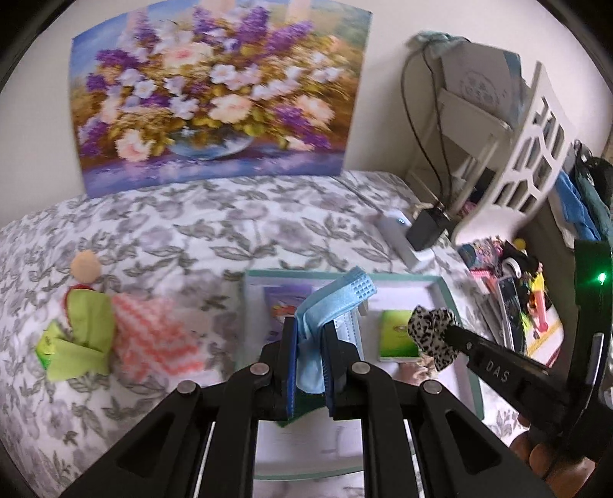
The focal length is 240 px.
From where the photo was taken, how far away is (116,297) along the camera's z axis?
0.203 meters

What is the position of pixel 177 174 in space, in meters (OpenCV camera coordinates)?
(-0.251, -0.174, 0.393)

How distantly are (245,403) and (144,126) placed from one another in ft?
1.547

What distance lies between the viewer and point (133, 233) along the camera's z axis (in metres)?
0.310

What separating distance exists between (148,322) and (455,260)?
505 millimetres

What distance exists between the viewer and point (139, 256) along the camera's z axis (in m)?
0.285

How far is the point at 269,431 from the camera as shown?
0.189m

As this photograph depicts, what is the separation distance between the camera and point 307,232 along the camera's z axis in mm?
368

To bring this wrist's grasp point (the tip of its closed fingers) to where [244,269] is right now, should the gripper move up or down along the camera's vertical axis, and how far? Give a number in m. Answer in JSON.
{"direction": "up", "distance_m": 0.026}

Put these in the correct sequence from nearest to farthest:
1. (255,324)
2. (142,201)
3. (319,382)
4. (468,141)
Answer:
(319,382) < (255,324) < (142,201) < (468,141)

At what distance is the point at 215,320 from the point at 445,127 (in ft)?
2.112

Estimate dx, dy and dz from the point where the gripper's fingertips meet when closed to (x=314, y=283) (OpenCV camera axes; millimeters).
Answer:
(12, -9, 169)

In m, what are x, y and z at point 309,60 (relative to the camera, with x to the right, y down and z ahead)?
(0.007, -0.361, 0.304)

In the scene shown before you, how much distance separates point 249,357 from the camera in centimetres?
23.5

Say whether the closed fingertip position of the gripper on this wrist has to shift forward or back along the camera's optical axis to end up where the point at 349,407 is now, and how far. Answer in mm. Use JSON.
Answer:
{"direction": "back", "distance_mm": 70}

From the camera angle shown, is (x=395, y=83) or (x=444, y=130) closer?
(x=395, y=83)

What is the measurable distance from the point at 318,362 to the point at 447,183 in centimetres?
78.4

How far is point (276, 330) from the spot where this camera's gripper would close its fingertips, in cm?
10.5

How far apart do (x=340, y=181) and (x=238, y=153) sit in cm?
22.2

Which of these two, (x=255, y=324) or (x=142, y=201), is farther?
(x=142, y=201)

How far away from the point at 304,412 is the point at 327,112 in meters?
0.475

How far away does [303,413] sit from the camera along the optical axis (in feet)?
0.593

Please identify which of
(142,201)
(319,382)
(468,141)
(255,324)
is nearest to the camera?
(319,382)

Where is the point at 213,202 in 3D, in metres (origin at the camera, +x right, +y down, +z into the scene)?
(-0.156, -0.103, 0.373)

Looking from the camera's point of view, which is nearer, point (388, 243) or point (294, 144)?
point (388, 243)

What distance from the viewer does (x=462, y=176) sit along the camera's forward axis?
68.9 centimetres

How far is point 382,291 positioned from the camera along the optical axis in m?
0.319
